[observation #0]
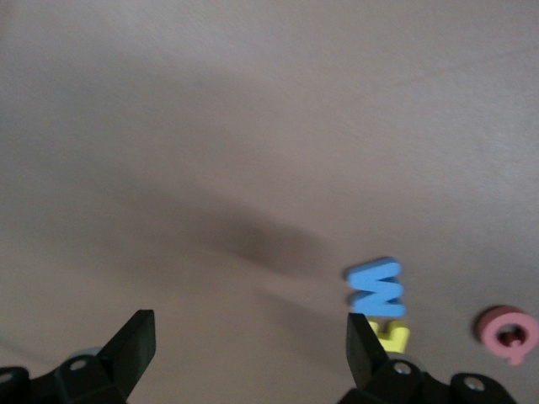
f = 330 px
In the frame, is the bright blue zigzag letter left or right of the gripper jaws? Right
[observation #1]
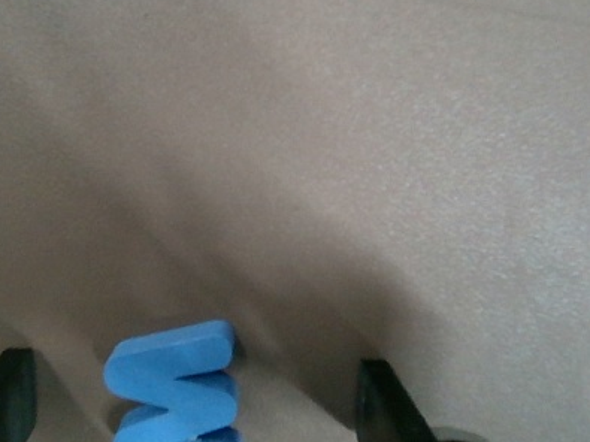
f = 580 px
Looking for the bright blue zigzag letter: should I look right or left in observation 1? Left
